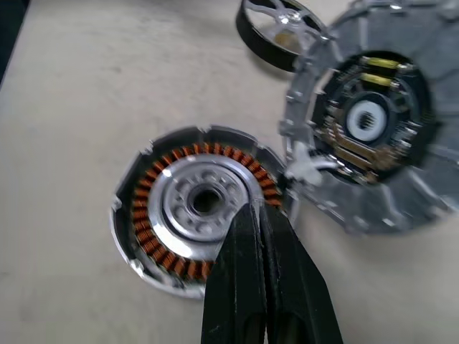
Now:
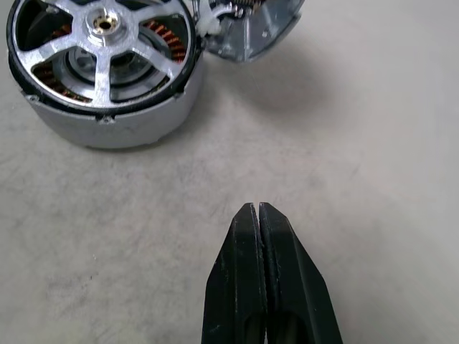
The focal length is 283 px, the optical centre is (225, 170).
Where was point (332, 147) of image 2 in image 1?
[440, 298]
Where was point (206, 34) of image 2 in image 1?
[302, 179]
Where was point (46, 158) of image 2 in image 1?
[138, 306]
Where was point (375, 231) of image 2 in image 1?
out of view
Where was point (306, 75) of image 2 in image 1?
hidden
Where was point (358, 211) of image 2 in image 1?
out of view
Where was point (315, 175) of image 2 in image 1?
[424, 337]
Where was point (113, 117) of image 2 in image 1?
hidden
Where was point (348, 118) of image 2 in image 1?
[454, 255]
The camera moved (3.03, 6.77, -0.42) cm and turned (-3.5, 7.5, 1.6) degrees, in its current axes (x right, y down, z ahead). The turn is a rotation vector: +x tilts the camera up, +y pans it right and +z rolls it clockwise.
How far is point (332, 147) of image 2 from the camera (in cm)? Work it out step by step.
Same point in image 1: (440, 298)
Lens distortion: small
Without the rotation = (440, 298) rotated by (3.5, -7.5, -1.6) degrees = (385, 263)
Shift in y = 263 - 147 = 116 px
Pixels from centre = 263 - 170 = 93 px
Depth = (focal length × move down - pixels from centre × move ahead) / shift = (283 × 6.77 - 93 × (-0.42)) / 116 = (1915.91 - (-39.06)) / 116 = 1954.97 / 116 = 16.9 cm
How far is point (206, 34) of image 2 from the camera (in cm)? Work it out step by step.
Same point in image 1: (302, 179)
Lens distortion: small
Without the rotation = (302, 179) rotated by (3.5, -7.5, -1.6) degrees = (263, 160)
Shift in y = 160 - 34 = 126 px
Pixels from centre = 160 - 170 = -10 px
Depth = (focal length × move down - pixels from centre × move ahead) / shift = (283 × 6.77 - (-10) × (-0.42)) / 126 = (1915.91 - 4.2) / 126 = 1911.71 / 126 = 15.2 cm
